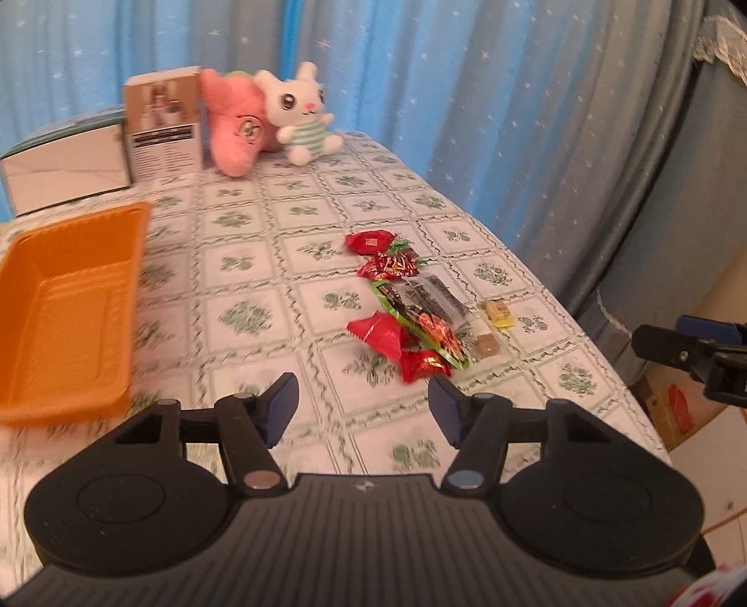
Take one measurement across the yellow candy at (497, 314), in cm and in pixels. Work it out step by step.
Actual size ≈ 4.0 cm
Opposite edges: (486, 299), (507, 328)
Size in the image = √((507 - 486)² + (328 - 299)²) = 36 px
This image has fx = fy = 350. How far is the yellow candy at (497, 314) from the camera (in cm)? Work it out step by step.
Depth = focal length × actual size / size in the image = 350 × 4.0 / 36 = 38.9 cm
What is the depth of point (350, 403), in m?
0.28
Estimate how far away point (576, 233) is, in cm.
103.9
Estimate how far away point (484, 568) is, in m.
0.04
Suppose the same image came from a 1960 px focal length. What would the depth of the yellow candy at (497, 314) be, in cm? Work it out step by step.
Depth = focal length × actual size / size in the image = 1960 × 4.0 / 36 = 217.8 cm
